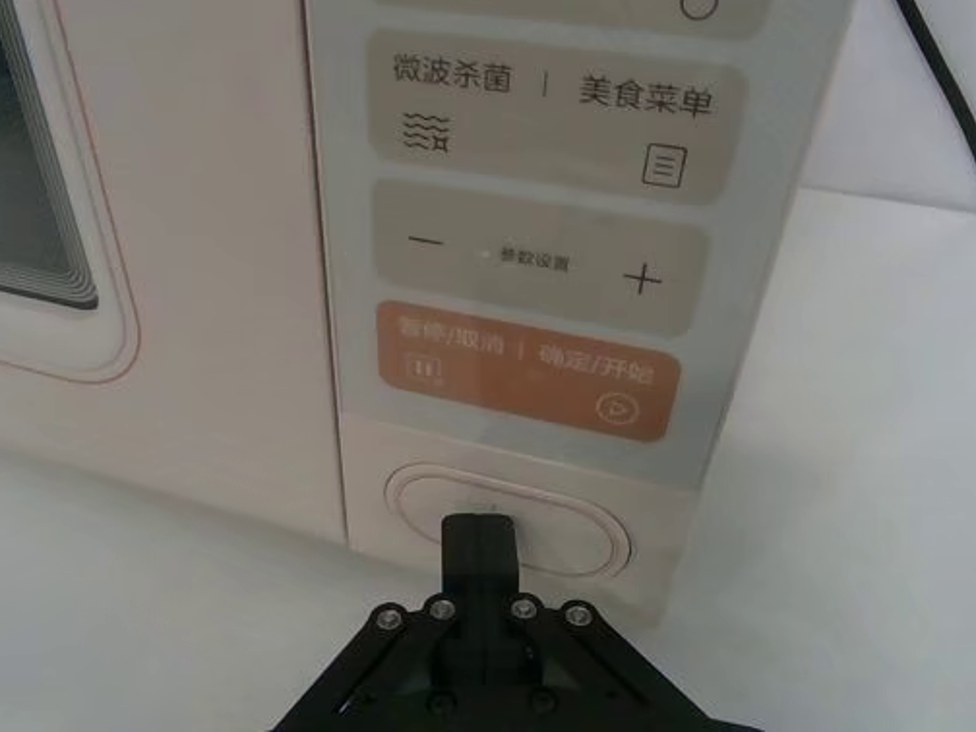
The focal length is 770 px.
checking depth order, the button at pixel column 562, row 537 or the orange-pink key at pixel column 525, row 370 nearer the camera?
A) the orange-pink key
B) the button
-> A
